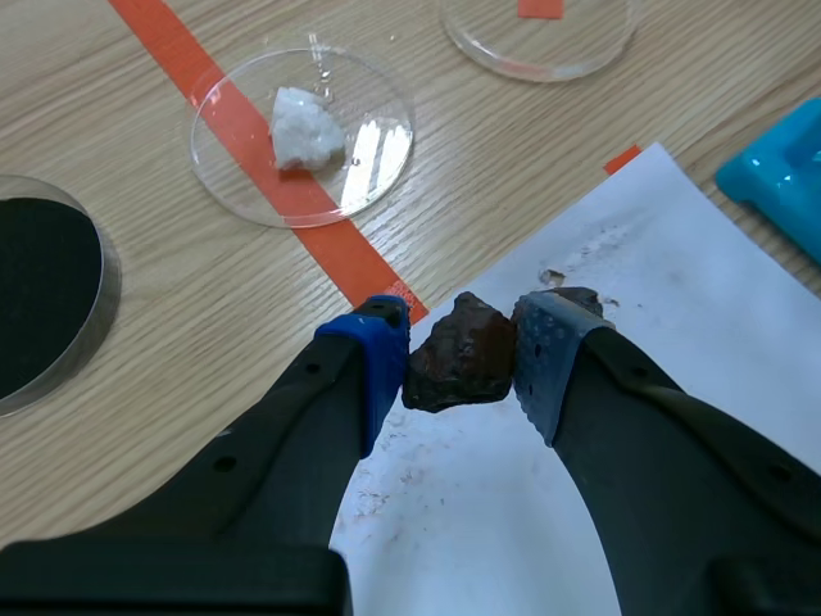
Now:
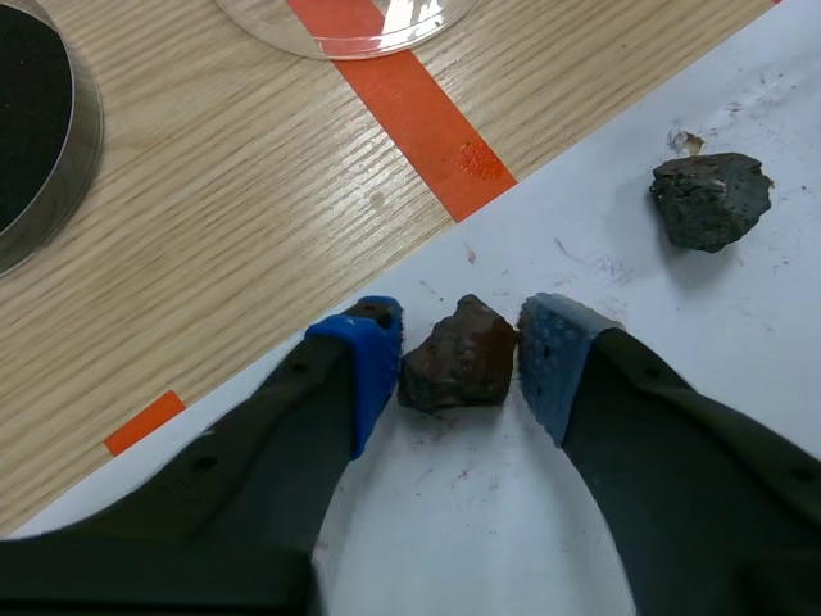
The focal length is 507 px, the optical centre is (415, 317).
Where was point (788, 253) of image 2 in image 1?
hidden
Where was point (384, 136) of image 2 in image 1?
[330, 283]
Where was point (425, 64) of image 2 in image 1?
[359, 229]
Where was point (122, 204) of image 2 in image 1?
[133, 342]
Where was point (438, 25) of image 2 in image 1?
[368, 200]
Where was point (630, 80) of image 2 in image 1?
[509, 233]
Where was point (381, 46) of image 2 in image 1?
[327, 217]
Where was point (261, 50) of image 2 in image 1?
[239, 223]
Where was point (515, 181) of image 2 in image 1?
[427, 311]
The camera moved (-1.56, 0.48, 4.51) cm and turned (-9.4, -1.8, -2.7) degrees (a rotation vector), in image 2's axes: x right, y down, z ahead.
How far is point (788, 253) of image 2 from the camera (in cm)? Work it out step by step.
In image 1: hidden, so can't triangulate
Depth by eye ≈ 13.0 cm
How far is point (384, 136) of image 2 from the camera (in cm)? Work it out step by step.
In image 1: (330, 283)
Lens distortion: small
Corrected for the turn = (330, 283) rotated by (9.4, 1.8, 2.7) degrees = (348, 194)
Shift in y = 194 − 136 = 58 px
Pixels from centre = 194 − 317 = -123 px
Depth = (focal length × move down − pixels from centre × move ahead) / shift = (507 × 0.48 − (-123) × 4.51) / 58 = (243.36 − (-554.73)) / 58 = 798.09 / 58 = 13.8 cm
